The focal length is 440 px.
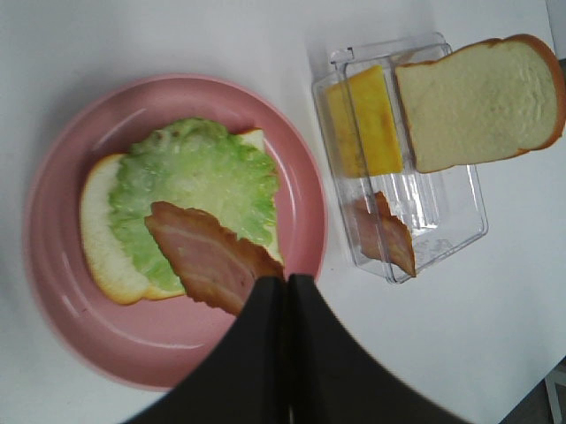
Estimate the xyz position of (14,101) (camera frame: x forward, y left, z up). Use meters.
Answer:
(0.267, 0.161, 0.055)

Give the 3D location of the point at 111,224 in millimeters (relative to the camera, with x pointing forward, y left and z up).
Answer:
(267, 103, -20)

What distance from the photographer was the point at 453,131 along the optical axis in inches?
15.63

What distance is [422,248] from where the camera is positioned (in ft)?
1.365

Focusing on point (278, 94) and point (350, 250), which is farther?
point (350, 250)

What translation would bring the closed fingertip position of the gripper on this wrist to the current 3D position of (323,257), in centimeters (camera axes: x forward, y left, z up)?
(22.2, -3.3, -1.9)

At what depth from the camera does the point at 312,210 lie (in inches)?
13.87

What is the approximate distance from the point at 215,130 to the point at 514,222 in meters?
0.407

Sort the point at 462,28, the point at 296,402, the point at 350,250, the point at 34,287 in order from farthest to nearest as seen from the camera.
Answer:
the point at 462,28 > the point at 350,250 > the point at 34,287 > the point at 296,402

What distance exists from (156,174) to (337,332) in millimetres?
216

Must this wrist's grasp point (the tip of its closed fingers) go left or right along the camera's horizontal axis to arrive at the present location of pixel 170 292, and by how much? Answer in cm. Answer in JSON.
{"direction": "left", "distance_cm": 7.2}

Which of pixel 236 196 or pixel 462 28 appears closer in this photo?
pixel 236 196

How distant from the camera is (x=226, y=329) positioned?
327mm

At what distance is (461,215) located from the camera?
0.469 meters

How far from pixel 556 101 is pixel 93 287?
0.354 metres

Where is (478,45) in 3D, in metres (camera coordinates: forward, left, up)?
(0.364, -0.163, 0.122)

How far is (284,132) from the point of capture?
33.6 centimetres

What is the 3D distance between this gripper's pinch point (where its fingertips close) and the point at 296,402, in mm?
30

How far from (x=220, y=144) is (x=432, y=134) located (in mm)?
216

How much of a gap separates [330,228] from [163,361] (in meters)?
0.174

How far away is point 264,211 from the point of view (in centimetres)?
32.0

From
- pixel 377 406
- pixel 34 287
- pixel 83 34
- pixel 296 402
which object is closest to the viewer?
pixel 377 406

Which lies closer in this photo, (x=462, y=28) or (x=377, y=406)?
(x=377, y=406)

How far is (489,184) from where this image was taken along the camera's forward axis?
0.509 m

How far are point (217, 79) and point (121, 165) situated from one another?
8.9cm

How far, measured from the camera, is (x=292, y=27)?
0.371 m

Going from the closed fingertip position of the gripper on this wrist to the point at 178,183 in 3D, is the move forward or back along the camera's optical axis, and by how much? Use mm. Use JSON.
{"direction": "forward", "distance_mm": 167}
